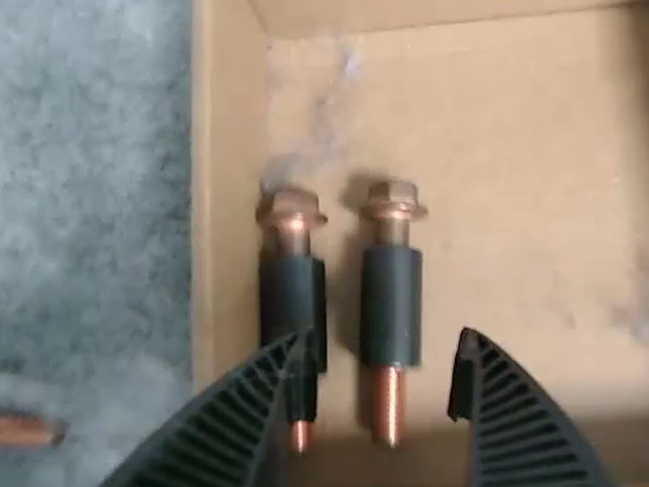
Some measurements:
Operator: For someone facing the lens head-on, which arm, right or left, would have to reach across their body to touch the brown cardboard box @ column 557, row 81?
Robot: right
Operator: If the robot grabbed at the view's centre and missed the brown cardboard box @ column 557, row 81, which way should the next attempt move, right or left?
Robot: right
